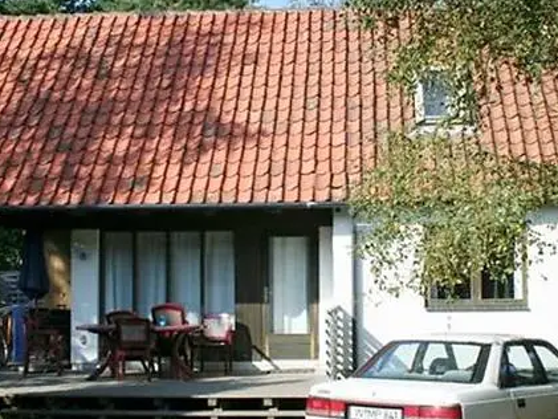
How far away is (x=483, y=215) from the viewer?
10.4 meters

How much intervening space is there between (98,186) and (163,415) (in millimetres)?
4047

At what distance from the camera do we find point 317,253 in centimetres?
1801

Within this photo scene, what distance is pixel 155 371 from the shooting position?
57.4 feet

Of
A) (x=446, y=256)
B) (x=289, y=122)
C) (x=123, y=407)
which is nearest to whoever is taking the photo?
(x=446, y=256)

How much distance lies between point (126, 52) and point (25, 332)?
5567 mm

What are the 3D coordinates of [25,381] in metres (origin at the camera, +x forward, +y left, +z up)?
(16.87, 3.72, -2.52)

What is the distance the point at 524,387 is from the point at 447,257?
1.77 meters

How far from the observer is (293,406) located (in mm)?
14678

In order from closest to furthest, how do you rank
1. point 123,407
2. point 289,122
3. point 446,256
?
point 446,256, point 123,407, point 289,122

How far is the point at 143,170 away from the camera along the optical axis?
17389 millimetres

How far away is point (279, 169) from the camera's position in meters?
17.1

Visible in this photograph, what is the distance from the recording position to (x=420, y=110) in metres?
14.0

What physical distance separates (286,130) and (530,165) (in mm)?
7333

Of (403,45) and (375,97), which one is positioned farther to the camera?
(375,97)

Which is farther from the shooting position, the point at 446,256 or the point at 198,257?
the point at 198,257

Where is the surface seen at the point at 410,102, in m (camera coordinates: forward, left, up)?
(12.76, -1.48, 1.20)

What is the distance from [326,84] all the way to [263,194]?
3.30 m

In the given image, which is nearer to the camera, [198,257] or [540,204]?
[540,204]

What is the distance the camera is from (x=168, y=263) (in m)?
18.5

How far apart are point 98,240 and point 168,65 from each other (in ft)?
11.9

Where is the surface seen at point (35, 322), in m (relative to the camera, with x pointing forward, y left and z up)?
(17.61, 3.74, -1.74)

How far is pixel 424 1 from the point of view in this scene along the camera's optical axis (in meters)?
10.7
